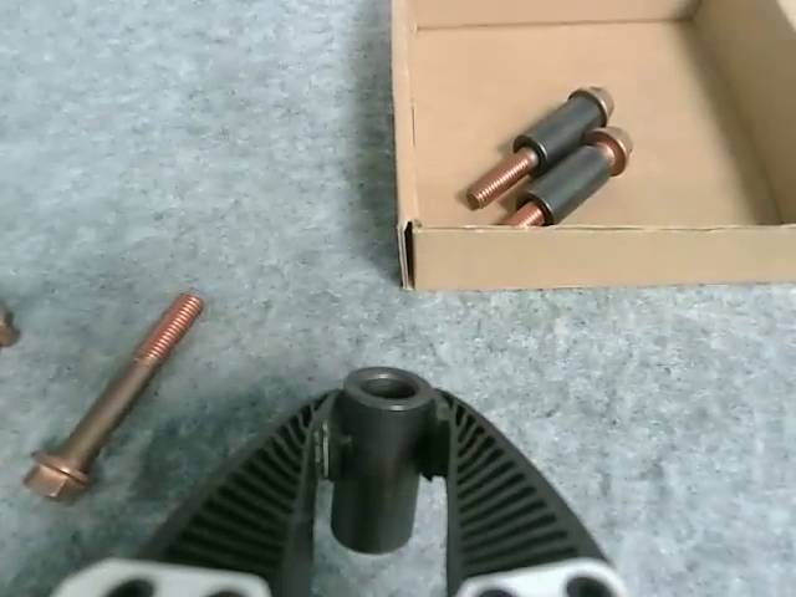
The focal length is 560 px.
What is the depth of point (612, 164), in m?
0.210
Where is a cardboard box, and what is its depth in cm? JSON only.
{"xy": [598, 254], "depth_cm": 17.9}
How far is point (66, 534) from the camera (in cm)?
15.8
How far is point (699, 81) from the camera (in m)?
0.249
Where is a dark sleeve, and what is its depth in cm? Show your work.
Pixel: (378, 460)
Endpoints: (380, 554), (387, 368)
Apparent size = sqrt((387 - 380)^2 + (554 - 368)^2) = 186 px
Real size ≈ 4.1 cm
Depth = focal length * real size / apparent size = 560 * 4.1 / 186 = 12.3 cm
